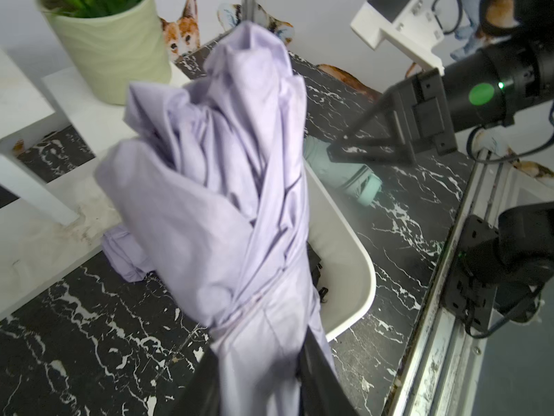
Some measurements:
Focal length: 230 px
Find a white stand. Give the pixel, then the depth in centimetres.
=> (12, 258), 31.1 cm
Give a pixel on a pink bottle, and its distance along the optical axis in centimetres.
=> I can't find the pink bottle in this picture.
